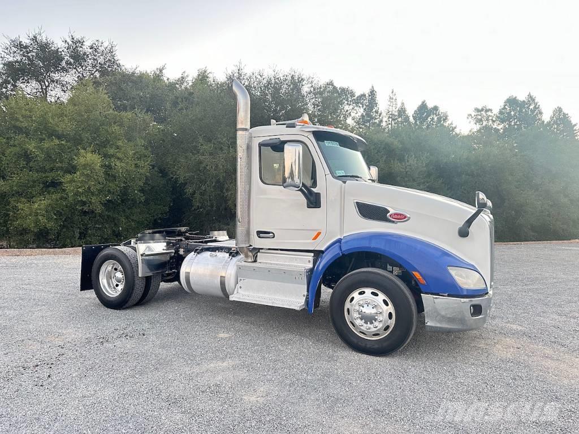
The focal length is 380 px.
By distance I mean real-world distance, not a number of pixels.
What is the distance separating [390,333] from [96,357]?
3.08 metres

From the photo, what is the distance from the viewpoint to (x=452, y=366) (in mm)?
3846

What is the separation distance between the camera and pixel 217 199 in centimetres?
1683

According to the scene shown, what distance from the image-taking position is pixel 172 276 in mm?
6352

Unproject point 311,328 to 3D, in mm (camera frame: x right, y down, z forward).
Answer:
(288, 1468, 5031)

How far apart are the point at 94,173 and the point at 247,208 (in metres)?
11.9

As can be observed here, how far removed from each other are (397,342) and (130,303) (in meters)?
4.01

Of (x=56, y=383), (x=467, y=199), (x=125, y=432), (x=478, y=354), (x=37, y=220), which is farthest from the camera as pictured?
(x=467, y=199)

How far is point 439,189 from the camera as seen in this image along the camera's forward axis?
20.0 m

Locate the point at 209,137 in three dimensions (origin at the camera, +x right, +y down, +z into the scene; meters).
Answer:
(-3.60, -3.58, 17.16)

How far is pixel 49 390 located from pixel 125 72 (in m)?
29.9

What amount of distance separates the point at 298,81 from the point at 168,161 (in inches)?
279

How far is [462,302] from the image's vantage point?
381 centimetres

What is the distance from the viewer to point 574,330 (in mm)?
5023

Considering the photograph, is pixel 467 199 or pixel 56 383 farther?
pixel 467 199

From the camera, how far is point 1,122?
1566 centimetres

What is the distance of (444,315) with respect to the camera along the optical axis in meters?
3.87

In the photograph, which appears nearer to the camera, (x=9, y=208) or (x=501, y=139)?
(x=9, y=208)

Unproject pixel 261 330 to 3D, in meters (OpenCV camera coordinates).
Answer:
(-0.36, 1.46, 4.89)

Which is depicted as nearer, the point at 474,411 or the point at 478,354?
the point at 474,411

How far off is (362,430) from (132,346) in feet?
9.11

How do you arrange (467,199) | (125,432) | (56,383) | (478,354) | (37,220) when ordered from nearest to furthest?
(125,432), (56,383), (478,354), (37,220), (467,199)

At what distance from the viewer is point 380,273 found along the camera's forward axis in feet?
13.2
